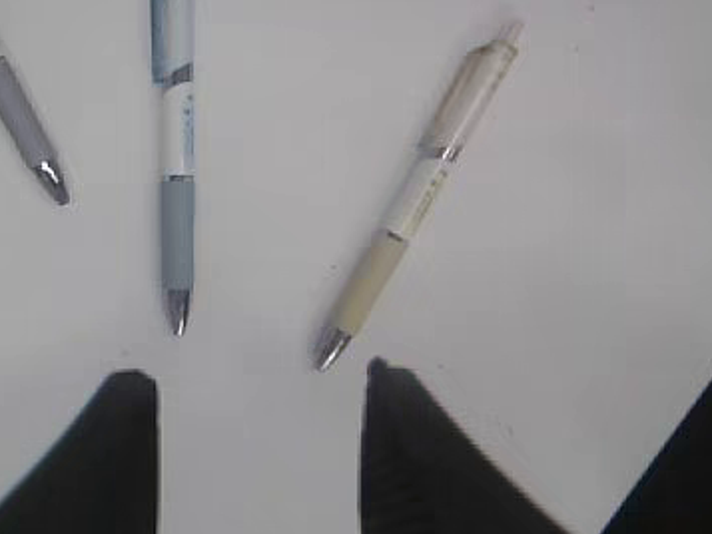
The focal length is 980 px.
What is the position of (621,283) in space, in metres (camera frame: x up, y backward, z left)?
(-0.006, -0.384, -0.098)

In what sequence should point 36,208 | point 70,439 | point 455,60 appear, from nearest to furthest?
point 70,439 < point 36,208 < point 455,60

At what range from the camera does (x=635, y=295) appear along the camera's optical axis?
15.16 inches

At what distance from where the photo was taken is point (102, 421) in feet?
0.335

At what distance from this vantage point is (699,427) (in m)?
0.490

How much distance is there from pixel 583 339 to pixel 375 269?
85mm

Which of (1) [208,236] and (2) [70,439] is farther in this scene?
(1) [208,236]

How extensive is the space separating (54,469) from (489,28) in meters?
0.309

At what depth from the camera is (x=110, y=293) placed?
1.124ft

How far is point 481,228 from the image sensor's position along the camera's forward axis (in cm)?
37.2

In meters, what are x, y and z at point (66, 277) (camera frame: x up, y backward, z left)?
(-0.004, -0.339, 0.102)

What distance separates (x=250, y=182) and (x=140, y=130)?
0.044 metres

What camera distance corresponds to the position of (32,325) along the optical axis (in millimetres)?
337

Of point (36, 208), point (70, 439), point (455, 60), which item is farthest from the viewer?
point (455, 60)

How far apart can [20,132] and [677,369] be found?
256 mm

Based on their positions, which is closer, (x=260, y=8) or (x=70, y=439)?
(x=70, y=439)

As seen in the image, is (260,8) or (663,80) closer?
(260,8)

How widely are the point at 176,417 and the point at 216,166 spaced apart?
91 mm

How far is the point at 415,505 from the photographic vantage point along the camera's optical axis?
0.312ft

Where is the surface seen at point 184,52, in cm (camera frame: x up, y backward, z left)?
(7.6, -34.0, 6.1)

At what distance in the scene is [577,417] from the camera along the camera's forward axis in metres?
0.381

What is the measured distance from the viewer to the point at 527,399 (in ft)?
1.235
